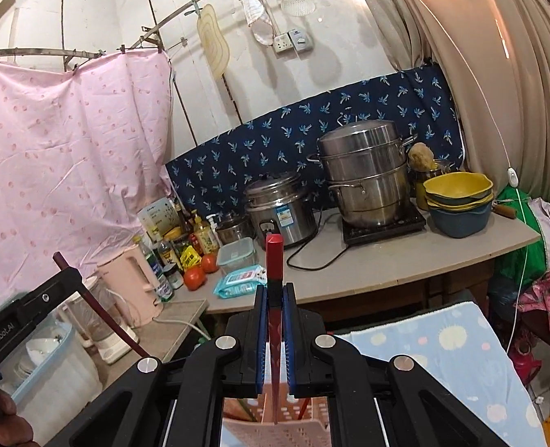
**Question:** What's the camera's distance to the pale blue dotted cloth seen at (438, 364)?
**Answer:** Approximately 32.5 centimetres.

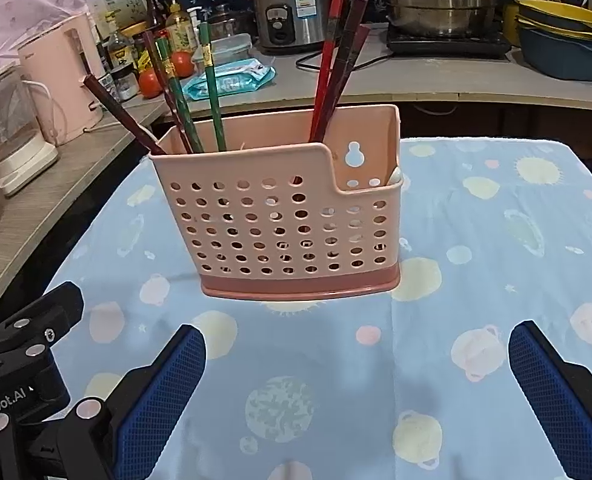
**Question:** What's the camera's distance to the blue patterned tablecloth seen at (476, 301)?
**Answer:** Approximately 28.3 centimetres.

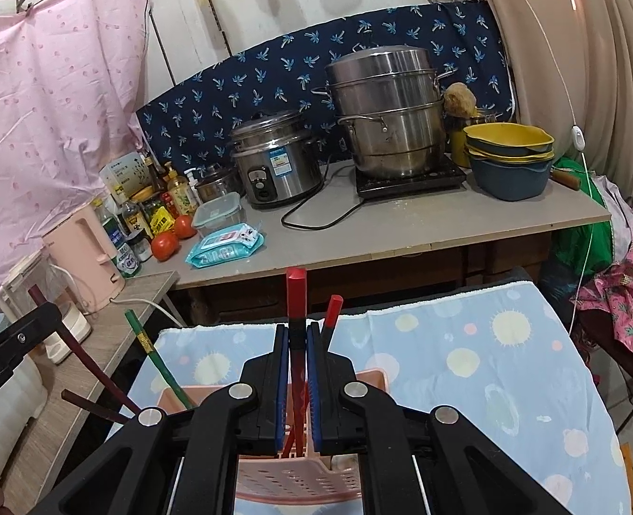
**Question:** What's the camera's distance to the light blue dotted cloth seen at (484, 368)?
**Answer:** Approximately 30.2 centimetres.

